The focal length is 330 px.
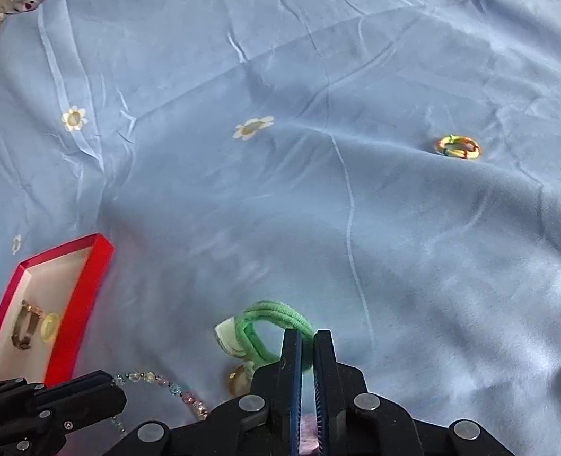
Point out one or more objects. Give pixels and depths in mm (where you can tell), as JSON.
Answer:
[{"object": "green hair tie", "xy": [267, 315]}, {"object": "sheet", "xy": [456, 262], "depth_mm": 142}]

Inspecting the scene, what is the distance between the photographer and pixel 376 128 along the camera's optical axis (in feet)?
0.824

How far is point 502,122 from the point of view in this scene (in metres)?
0.199

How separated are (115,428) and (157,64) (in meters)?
0.441

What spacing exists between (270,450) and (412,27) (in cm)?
38.0

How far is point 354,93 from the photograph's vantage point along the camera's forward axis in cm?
28.9

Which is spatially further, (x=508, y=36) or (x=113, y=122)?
(x=113, y=122)

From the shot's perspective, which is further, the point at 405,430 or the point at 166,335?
the point at 166,335

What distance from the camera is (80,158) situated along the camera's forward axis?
0.453 m

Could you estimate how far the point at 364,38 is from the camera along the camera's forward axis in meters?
0.309

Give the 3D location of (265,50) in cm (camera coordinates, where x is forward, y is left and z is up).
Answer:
(35.9, 2.2, 21.8)

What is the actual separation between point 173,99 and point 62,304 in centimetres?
29.7

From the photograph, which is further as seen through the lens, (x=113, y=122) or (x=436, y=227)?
(x=113, y=122)

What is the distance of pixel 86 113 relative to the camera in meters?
0.430

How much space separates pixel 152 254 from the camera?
0.920ft

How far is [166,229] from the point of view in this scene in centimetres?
28.3

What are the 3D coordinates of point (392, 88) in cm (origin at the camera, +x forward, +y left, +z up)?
(27.4, -10.2, 13.2)

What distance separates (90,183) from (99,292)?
24.6 centimetres
